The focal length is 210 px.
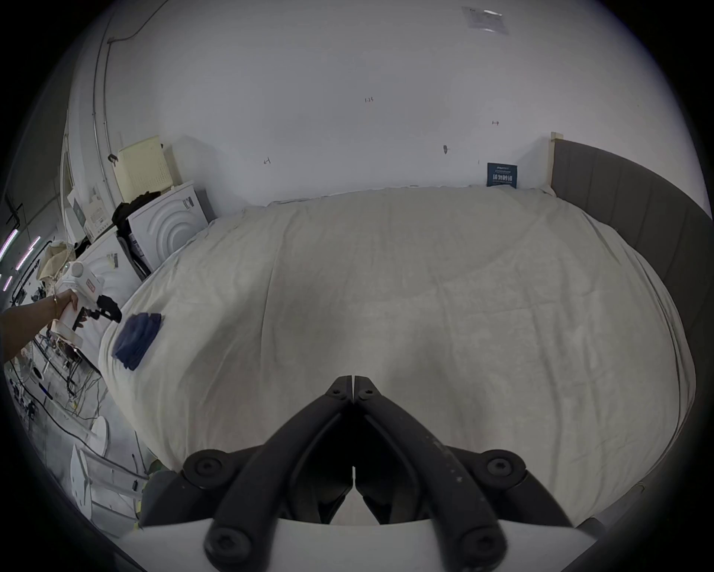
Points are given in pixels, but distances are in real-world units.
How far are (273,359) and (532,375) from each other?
0.357 m

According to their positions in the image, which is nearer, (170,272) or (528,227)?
(528,227)

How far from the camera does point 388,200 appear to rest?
749mm

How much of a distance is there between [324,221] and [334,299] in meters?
0.388

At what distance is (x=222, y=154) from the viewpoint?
100.8cm

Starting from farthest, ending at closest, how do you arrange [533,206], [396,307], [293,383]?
[533,206]
[396,307]
[293,383]

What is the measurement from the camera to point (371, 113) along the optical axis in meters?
0.778

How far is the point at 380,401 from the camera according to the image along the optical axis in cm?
8.2

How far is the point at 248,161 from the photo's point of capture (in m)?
1.030

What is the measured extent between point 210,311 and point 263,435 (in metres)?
0.310

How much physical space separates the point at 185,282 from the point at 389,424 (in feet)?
2.409

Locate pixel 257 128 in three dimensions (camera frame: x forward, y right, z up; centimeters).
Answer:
(88.7, -56.4, 89.6)

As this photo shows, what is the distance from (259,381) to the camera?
0.256 metres

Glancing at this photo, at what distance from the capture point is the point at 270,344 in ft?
0.997

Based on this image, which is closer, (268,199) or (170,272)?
(170,272)

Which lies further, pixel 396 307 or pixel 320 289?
pixel 320 289

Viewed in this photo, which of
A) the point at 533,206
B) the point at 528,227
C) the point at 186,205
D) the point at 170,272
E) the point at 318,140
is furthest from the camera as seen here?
the point at 186,205

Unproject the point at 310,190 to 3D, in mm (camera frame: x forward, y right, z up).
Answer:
(1095, -262, 542)

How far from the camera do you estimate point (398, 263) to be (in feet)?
1.353

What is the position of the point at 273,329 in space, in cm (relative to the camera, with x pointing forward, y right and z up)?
(32.7, -13.8, -7.0)

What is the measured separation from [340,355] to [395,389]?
88mm

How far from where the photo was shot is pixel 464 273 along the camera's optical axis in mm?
355

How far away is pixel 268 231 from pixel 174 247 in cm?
85.2
